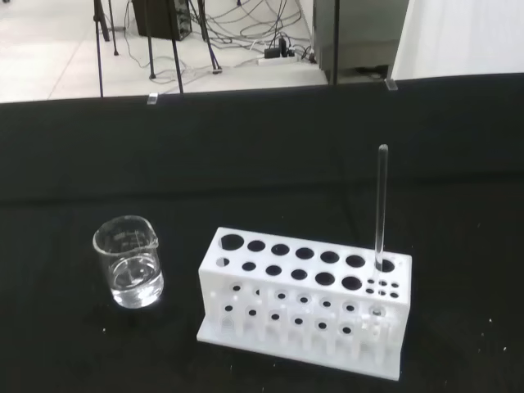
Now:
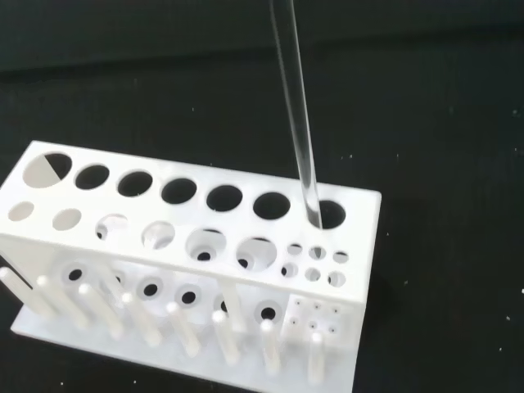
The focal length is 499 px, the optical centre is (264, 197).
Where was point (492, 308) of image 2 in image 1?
[474, 329]
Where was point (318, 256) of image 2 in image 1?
[383, 285]
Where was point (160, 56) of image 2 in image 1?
[257, 185]
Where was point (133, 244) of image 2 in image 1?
[287, 278]
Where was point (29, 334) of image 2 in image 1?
[207, 340]
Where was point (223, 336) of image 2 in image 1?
[331, 330]
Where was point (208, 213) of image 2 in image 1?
[323, 264]
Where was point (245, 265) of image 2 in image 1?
[328, 305]
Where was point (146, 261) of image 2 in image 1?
[295, 285]
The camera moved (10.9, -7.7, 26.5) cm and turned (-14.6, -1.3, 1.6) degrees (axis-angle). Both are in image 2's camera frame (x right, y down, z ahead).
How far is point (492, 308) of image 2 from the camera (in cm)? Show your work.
In image 1: (474, 329)
Lens distortion: small
Corrected for the turn = (474, 329) rotated by (14.6, 1.3, -1.6) degrees = (482, 194)
Parallax in y = 194 − 308 = -114 px
Pixels from centre = 194 − 197 = -3 px
Depth = (focal length × move down − pixels from centre × move ahead) / parallax = (499 × (-7.7) − (-3) × 26.5) / (-114) = (-3842.3 − (-79.5)) / (-114) = -3762.8 / (-114) = 33.0 cm
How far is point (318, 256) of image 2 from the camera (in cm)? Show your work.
In image 1: (383, 285)
Lens distortion: small
Corrected for the turn = (383, 285) rotated by (14.6, 1.3, -1.6) degrees = (394, 154)
Parallax in y = 154 − 256 = -102 px
Pixels from centre = 154 − 197 = -43 px
Depth = (focal length × move down − pixels from centre × move ahead) / parallax = (499 × (-7.7) − (-43) × 26.5) / (-102) = (-3842.3 − (-1139.5)) / (-102) = -2702.8 / (-102) = 26.5 cm
